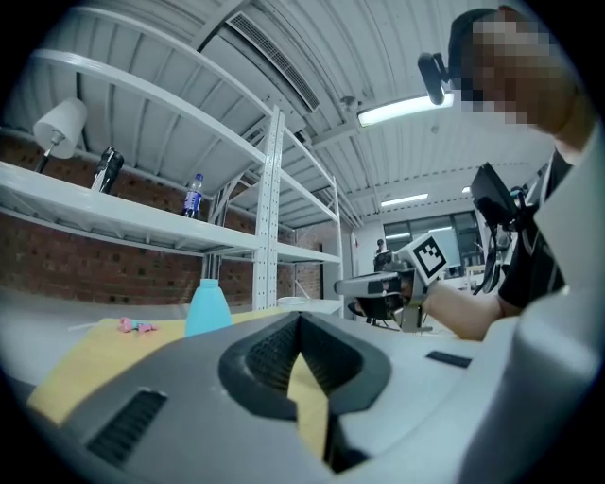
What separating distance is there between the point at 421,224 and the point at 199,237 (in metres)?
5.81

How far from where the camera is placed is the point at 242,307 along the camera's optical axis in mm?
1042

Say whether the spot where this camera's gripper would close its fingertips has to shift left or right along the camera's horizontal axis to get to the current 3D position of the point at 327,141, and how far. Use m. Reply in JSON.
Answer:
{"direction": "right", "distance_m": 0.357}

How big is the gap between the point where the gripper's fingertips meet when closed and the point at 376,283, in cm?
13.0

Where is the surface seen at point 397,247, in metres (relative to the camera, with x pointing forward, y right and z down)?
(4.417, 3.301, 0.180)

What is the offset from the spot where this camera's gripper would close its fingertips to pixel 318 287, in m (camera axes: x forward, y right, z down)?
(2.202, 0.257, 0.714)

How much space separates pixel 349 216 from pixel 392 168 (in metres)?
1.82

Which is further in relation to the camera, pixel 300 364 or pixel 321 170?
pixel 321 170

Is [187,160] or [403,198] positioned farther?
[403,198]

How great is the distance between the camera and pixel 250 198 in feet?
3.37

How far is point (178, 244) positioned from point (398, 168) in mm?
3593

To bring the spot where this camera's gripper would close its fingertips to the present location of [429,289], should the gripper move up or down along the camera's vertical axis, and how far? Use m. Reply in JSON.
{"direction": "down", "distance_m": 0.022}

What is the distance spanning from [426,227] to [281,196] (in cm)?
532.7

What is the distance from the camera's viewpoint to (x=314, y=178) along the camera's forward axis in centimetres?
140.8

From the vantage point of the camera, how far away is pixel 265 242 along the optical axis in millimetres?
582

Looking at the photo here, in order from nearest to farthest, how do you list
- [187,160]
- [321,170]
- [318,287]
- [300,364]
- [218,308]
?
[218,308] → [300,364] → [187,160] → [321,170] → [318,287]

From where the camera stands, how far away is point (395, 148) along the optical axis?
198.2 cm

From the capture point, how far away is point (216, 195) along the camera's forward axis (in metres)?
0.94

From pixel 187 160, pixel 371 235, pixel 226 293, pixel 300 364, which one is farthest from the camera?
pixel 371 235

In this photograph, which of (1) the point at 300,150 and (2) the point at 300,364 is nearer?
(2) the point at 300,364

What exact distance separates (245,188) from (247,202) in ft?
1.19

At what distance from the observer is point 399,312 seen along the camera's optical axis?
19.1cm

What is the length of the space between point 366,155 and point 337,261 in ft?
7.09

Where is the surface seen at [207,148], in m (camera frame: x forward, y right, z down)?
(0.532, -0.448, -0.442)

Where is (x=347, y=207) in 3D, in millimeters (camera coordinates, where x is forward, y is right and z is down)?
(3549, 1170, -897)

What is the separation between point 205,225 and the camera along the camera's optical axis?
0.38 meters

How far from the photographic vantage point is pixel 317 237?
99.24 inches
